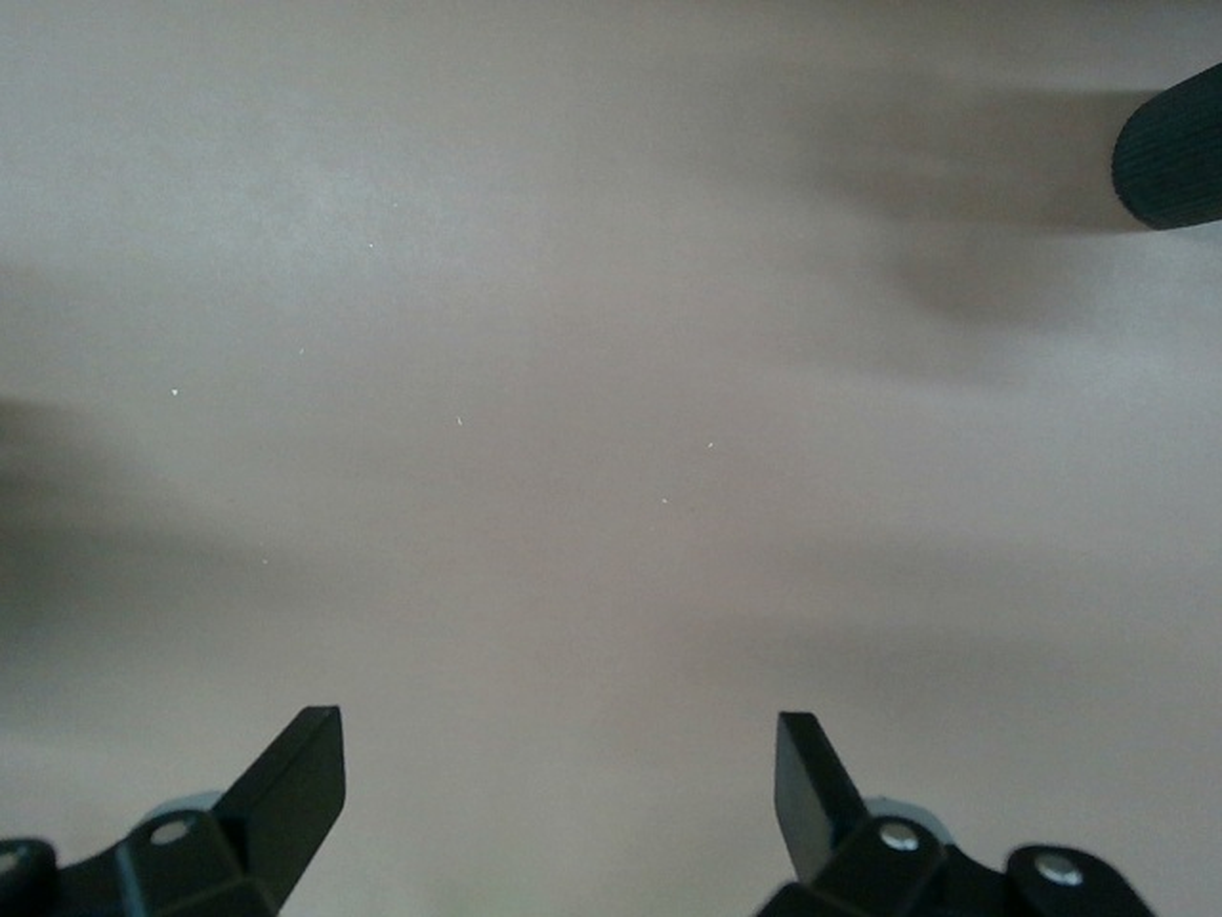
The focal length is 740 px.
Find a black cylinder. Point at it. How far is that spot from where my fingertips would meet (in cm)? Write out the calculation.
Where the fingertips would meet: at (567, 730), depth ≈ 16.4 cm
Black cylinder: at (1169, 148), depth ≈ 45.4 cm
Ahead = object depth - fingertip depth = 45.4 - 16.4 = 29.0 cm
Right of the fingertips ≈ 35.4 cm
Down from the fingertips ≈ -25.4 cm
Straight-line distance = √(ahead² + right² + down²) = √(29.0² + 35.4² + (-25.4)²) = 52.3 cm
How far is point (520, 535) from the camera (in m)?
0.577
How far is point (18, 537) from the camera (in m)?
0.586
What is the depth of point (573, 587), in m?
0.582
